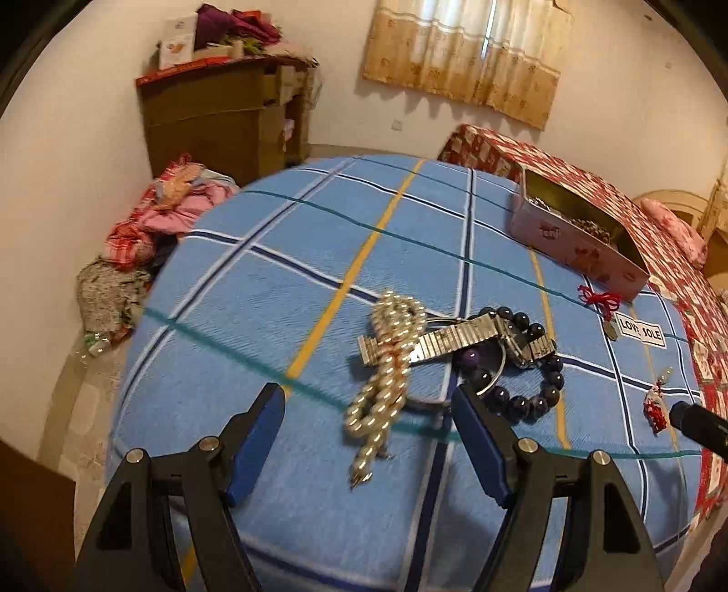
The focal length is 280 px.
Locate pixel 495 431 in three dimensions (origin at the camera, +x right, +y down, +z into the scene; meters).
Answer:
(0.042, 0.038, 0.079)

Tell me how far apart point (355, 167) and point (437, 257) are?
0.573ft

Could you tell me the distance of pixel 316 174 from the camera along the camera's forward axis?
27.8 cm

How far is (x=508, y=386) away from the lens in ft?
0.479

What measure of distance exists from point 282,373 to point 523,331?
0.512 feet

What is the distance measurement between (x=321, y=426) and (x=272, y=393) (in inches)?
1.06

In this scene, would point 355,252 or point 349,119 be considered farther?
point 349,119

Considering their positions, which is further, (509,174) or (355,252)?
(509,174)

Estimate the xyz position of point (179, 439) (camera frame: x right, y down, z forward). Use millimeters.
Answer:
(-83, 55, 94)

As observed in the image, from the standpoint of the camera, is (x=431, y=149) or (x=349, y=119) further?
(x=431, y=149)

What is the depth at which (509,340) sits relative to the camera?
0.484ft

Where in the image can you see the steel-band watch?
[482, 339]

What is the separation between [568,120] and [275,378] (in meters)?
2.766

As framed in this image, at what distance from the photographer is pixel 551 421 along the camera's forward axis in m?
0.131

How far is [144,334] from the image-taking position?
124 mm

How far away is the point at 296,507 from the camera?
0.285 feet

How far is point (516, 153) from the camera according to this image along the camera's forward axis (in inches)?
29.34

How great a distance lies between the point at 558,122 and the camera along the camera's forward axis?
1.519 meters

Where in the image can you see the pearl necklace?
(386, 364)
